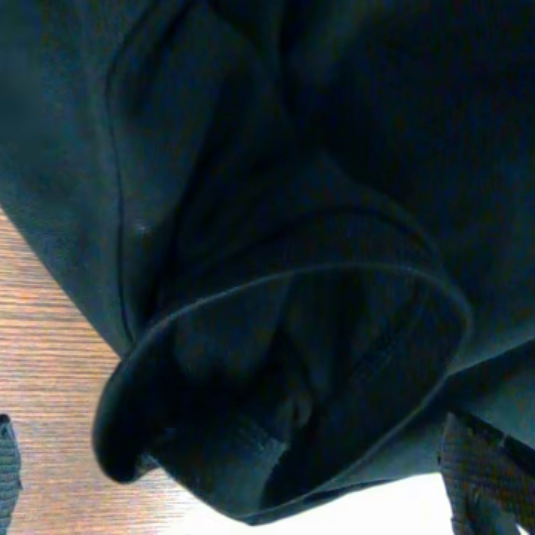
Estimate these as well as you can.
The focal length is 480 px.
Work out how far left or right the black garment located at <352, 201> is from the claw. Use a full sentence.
Measured sideways from the fingers, the position of the black garment located at <352, 201> is 2.8 centimetres to the right.
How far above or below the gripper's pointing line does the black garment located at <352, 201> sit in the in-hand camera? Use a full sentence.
The vertical component of the black garment located at <352, 201>'s offset from the gripper axis, in the wrist image, is 3.8 centimetres up.
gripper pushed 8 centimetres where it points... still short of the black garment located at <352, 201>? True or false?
false
